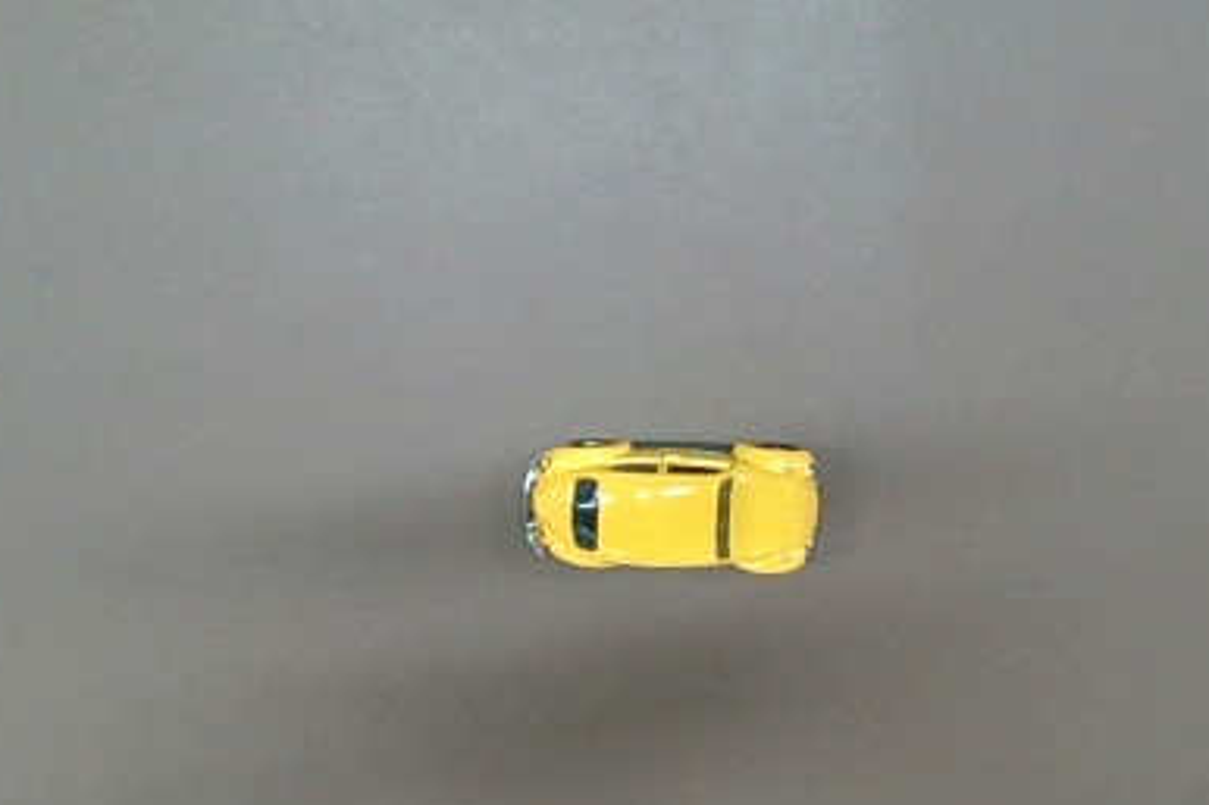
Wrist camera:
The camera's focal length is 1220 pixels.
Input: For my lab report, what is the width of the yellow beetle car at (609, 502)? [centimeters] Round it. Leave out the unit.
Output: 5
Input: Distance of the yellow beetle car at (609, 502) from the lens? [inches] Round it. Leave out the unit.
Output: 17
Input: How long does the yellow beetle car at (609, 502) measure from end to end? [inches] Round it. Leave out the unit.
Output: 4
